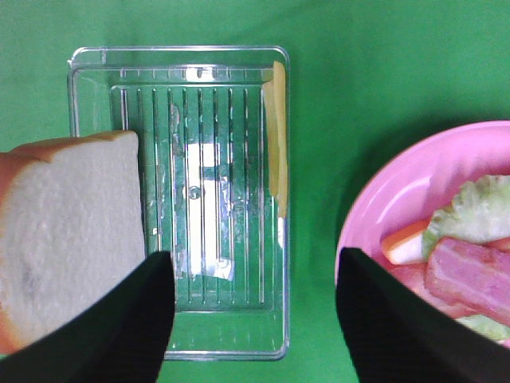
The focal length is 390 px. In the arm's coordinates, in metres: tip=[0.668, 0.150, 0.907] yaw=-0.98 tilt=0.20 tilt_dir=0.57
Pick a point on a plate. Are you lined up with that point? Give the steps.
Plate: at (375, 208)
Where the gripper would land: (248, 180)
Gap right in the picture ≈ 0.091 m
Gap up in the picture ≈ -0.017 m
Picture right, in the arm's axes = (cos(yaw), sin(yaw)) = (cos(-0.98), sin(-0.98)) = (0.557, -0.830)
Picture up, in the arm's axes = (-sin(yaw), cos(yaw)) = (0.830, 0.557)
Move = gap right · picture right + gap up · picture up = 0.091 · (0.557, -0.830) + (-0.017) · (0.830, 0.557) = (0.037, -0.085) m
Target = tip + move = (0.668, 0.150) + (0.037, -0.085) = (0.705, 0.065) m
Length of the move = √(0.037² + (-0.085)²) = 0.093 m
Lined up (within 0.02 m)? 0.093 ≥ 0.02, so no
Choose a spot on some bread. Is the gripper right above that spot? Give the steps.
Bread: at (63, 232)
Where the gripper would land: (248, 180)
Gap right in the picture ≈ -0.092 m
Gap up in the picture ≈ -0.012 m
Picture right, in the arm's axes = (cos(yaw), sin(yaw)) = (cos(-0.98), sin(-0.98)) = (0.557, -0.830)
Picture up, in the arm's axes = (-sin(yaw), cos(yaw)) = (0.830, 0.557)
Move = gap right · picture right + gap up · picture up = -0.092 · (0.557, -0.830) + (-0.012) · (0.830, 0.557) = (-0.061, 0.070) m
Target = tip + move = (0.668, 0.150) + (-0.061, 0.070) = (0.607, 0.220) m
Length of the move = √((-0.061)² + 0.070²) = 0.093 m
Lined up (within 0.02 m)? 0.093 ≥ 0.02, so no
